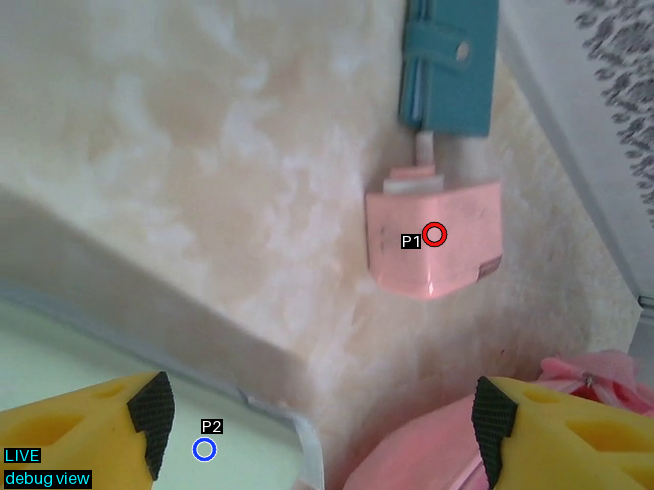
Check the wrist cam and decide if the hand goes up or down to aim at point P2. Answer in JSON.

{"value": "down"}

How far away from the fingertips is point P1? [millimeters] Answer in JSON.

{"value_mm": 147}

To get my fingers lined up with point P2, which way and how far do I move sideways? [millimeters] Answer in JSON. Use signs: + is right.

{"right_mm": -51}

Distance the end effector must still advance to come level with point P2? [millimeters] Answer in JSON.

{"value_mm": 46}

